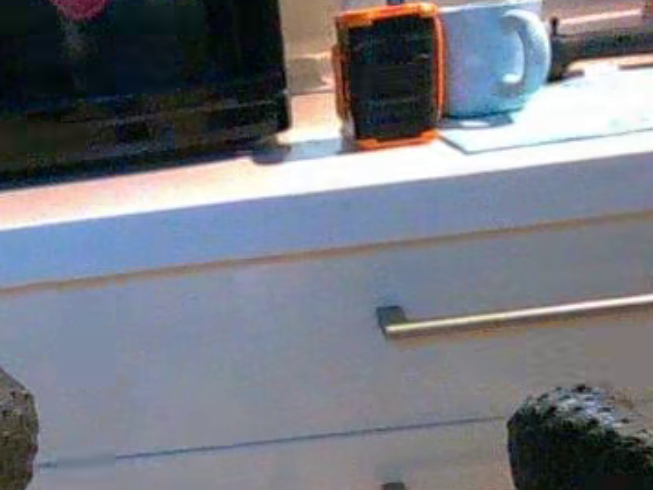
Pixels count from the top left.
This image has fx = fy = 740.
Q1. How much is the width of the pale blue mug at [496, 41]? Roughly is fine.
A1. In reality, the pale blue mug at [496, 41] is 66 mm wide.

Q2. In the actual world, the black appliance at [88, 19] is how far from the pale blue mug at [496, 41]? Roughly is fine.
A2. In the real scene, the black appliance at [88, 19] and the pale blue mug at [496, 41] are separated by 284 mm, point to point.

